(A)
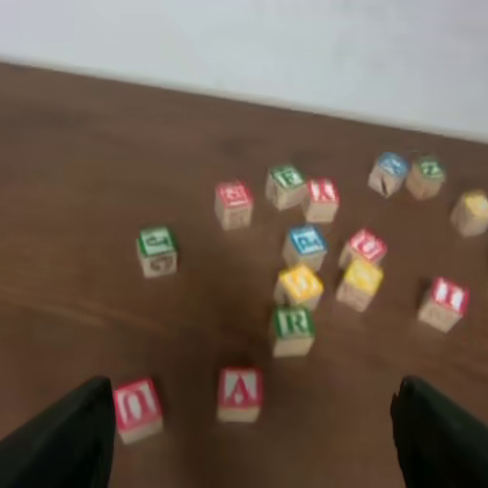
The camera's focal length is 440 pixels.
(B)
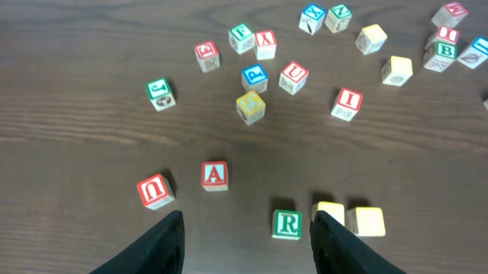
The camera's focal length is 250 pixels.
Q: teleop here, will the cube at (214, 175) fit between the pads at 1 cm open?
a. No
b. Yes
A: a
